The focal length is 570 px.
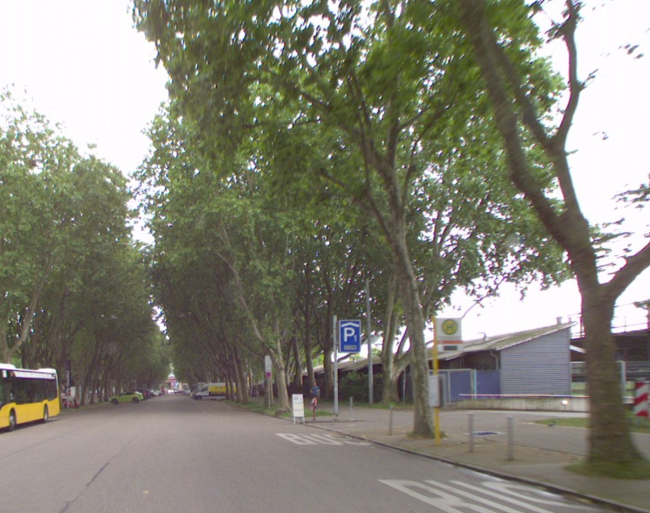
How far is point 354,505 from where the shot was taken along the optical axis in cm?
728

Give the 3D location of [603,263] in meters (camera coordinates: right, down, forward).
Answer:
(4.86, 0.28, 12.47)

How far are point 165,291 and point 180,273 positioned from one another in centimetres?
813

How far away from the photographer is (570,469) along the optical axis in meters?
10.7

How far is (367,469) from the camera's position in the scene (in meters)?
10.9

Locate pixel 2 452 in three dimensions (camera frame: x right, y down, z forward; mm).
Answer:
(-8442, 4911, 13066)

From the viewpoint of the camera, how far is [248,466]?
10699 millimetres

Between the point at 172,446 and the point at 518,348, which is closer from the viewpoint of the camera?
the point at 172,446

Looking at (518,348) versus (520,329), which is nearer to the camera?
(518,348)

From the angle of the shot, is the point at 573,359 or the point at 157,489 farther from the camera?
the point at 573,359

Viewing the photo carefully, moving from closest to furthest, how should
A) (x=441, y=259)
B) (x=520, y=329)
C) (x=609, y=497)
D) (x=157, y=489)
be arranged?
(x=157, y=489), (x=609, y=497), (x=441, y=259), (x=520, y=329)

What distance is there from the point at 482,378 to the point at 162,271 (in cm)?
2329

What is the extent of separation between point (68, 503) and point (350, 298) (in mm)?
53618

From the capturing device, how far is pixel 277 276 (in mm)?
41445

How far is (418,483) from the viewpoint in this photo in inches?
368

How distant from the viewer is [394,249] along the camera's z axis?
61.8 ft

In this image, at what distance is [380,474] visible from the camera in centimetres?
1042

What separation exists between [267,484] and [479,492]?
3103mm

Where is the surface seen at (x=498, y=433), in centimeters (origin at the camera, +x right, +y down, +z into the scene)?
(509, 535, 1866)

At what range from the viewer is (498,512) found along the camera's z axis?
24.4 ft

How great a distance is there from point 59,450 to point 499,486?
1054 cm

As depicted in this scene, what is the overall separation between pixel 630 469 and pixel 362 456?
505cm

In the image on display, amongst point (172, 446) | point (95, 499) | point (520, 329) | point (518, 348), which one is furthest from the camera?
point (520, 329)
